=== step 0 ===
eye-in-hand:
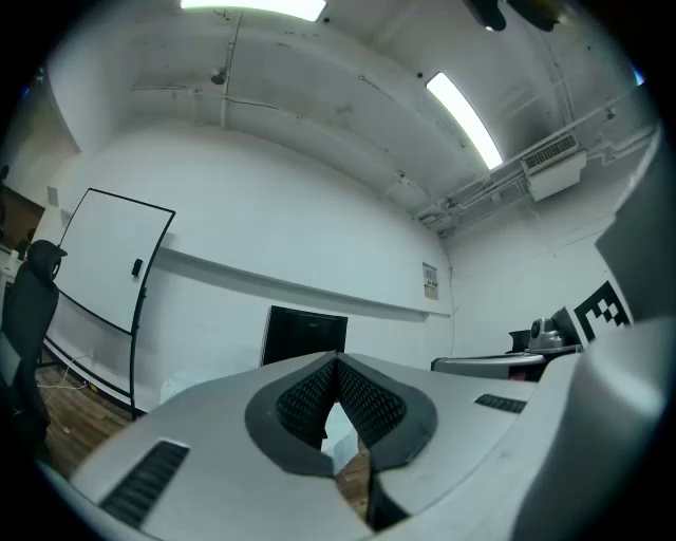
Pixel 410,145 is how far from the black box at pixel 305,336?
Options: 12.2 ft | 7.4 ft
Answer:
7.4 ft
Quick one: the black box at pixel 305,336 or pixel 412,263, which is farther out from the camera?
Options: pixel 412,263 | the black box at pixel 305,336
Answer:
pixel 412,263
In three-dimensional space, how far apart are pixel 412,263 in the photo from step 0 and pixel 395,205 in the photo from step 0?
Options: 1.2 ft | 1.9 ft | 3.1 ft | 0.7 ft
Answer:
3.1 ft
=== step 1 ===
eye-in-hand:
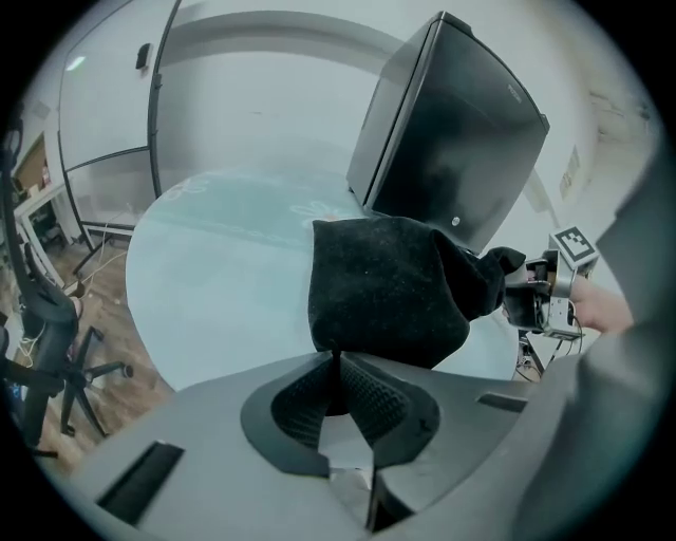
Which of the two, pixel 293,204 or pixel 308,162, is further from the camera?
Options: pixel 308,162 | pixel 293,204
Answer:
pixel 308,162
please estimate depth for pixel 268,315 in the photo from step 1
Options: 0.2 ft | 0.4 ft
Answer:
0.4 ft
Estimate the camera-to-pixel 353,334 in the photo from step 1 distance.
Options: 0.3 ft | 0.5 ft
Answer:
0.3 ft
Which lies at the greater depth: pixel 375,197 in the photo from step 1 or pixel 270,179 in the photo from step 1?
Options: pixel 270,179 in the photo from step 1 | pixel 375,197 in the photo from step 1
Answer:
pixel 270,179 in the photo from step 1
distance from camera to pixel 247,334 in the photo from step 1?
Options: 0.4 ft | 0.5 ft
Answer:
0.4 ft
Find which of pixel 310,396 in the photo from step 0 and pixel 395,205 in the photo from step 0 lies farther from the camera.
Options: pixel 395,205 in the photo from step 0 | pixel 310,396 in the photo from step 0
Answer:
pixel 395,205 in the photo from step 0
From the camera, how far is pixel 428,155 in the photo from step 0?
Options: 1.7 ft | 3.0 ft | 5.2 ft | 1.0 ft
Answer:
5.2 ft
